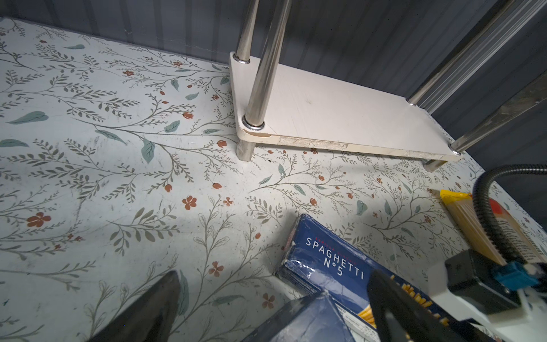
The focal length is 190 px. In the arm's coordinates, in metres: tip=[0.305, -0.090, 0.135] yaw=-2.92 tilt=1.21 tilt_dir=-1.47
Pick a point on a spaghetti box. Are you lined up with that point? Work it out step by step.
Spaghetti box: pixel (323, 264)
Going straight down, the gripper lands at: (234, 316)
Offset right in the picture ≈ 0.082 m
Offset up in the picture ≈ 0.039 m
Picture right, in the arm's axes = (cos(yaw), sin(yaw)) = (cos(-2.92), sin(-2.92)) = (-0.976, -0.220)
Picture up, in the arm's axes = (-sin(yaw), cos(yaw)) = (0.220, -0.976)
Move = offset right × picture right + offset up × picture up = 0.082 × (-0.976, -0.220) + 0.039 × (0.220, -0.976) = (-0.071, -0.056) m
Goal = tip + move = (0.305, -0.090) + (-0.071, -0.056) = (0.234, -0.146) m
Distance to move = √((-0.071)² + (-0.056)²) = 0.090 m
Lined up (within 0.02 m)? 0.090 ≥ 0.02, so no
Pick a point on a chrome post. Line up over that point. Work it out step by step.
Chrome post: pixel (242, 56)
Going straight down, the gripper lands at: (234, 316)
Offset right in the picture ≈ -0.041 m (measured parallel to the ground, though from here the point appears right of the landing spot)
Offset up in the picture ≈ 0.336 m
Picture right, in the arm's axes = (cos(yaw), sin(yaw)) = (cos(-2.92), sin(-2.92)) = (-0.976, -0.220)
Picture up, in the arm's axes = (-sin(yaw), cos(yaw)) = (0.220, -0.976)
Move = offset right × picture right + offset up × picture up = -0.041 × (-0.976, -0.220) + 0.336 × (0.220, -0.976) = (0.114, -0.319) m
Goal = tip + move = (0.305, -0.090) + (0.114, -0.319) = (0.419, -0.409) m
Distance to move = √(0.114² + (-0.319)²) = 0.339 m
Lined up already (within 0.02 m)? 0.339 ≥ 0.02, so no
